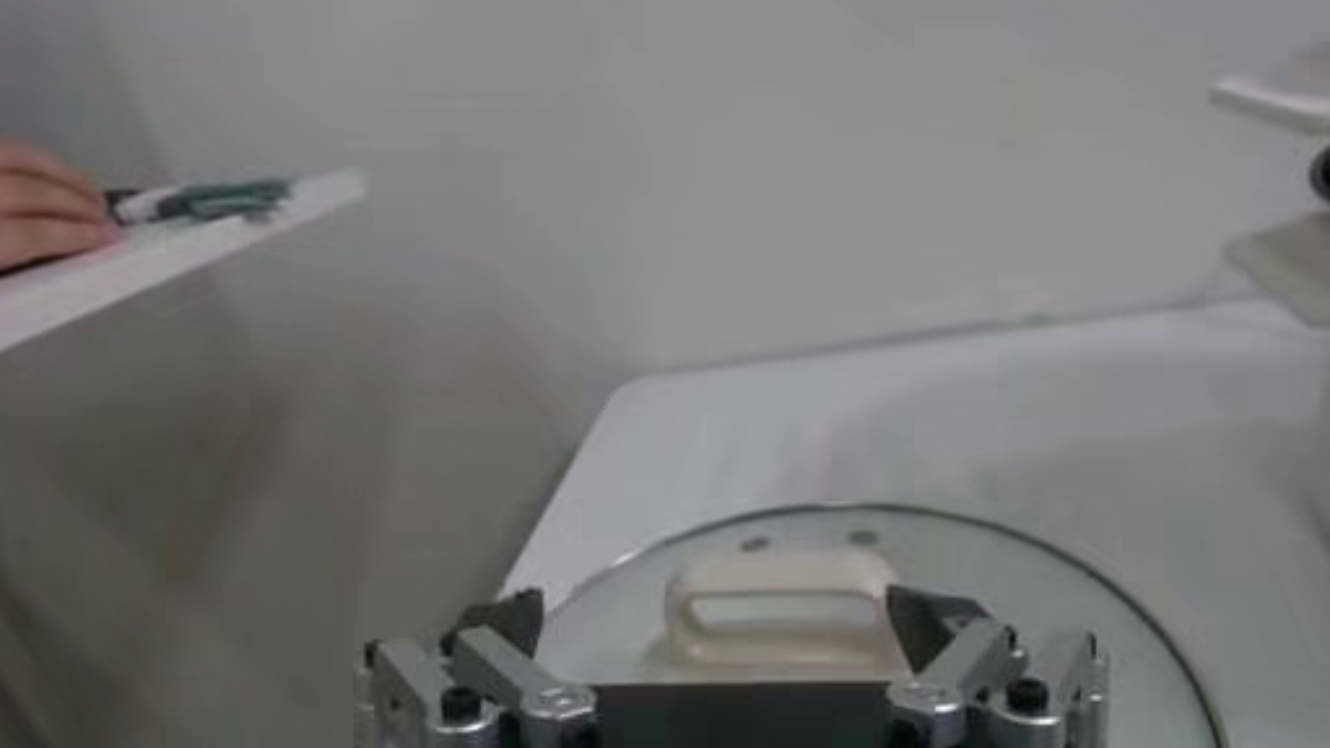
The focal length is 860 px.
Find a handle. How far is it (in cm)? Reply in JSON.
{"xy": [848, 572], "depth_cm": 29.8}
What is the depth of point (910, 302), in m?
0.632
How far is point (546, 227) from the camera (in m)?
0.660
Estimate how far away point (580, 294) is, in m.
0.678
